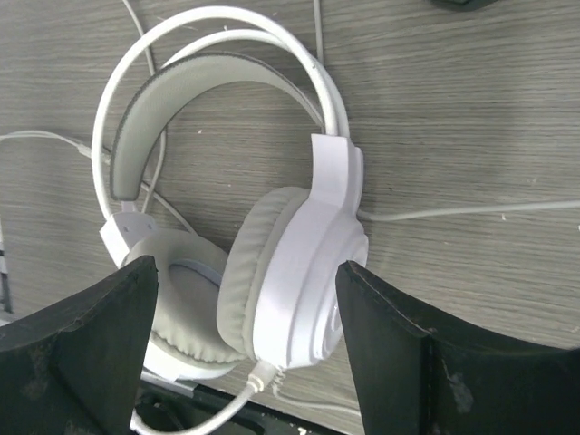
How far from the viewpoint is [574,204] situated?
215 millimetres

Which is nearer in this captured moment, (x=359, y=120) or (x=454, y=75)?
(x=454, y=75)

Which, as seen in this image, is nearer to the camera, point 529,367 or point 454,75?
point 529,367

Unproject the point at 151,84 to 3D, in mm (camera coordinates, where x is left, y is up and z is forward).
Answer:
(87, 84, 241)

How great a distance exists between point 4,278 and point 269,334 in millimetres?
439

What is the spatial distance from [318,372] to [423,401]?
0.227 m

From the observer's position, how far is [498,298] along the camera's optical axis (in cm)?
23.7

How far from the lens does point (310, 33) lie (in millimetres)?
245

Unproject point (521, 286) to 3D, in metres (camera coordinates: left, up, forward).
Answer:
(-0.129, -0.039, 0.231)

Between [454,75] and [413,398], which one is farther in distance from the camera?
[454,75]

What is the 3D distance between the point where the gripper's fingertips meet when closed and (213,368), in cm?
9.8

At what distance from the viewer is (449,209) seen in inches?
9.33

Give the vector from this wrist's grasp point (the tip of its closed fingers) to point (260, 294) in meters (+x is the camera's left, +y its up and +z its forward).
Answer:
(-0.003, -0.015, 0.031)

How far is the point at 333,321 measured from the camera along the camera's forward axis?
194 mm

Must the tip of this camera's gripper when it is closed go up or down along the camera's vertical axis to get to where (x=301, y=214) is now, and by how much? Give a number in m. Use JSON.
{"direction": "up", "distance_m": 0.021}

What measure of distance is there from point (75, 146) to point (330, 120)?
0.250m

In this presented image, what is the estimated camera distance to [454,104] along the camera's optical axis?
22.5 centimetres

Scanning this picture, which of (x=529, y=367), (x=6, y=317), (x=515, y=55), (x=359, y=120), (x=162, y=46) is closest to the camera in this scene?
(x=529, y=367)

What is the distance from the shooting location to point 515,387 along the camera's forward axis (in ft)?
0.176

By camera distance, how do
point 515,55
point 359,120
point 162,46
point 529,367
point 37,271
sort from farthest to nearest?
point 37,271
point 162,46
point 359,120
point 515,55
point 529,367

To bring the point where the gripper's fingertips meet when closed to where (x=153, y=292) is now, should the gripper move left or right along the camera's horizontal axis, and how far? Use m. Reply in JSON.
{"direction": "left", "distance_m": 0.034}

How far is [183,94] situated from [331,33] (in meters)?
0.105

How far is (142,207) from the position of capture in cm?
31.2

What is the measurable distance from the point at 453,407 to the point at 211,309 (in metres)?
0.181

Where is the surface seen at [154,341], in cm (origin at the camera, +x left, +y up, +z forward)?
(7.2, -6.5, 20.0)

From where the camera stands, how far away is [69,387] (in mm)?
75

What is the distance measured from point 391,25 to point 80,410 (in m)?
0.235
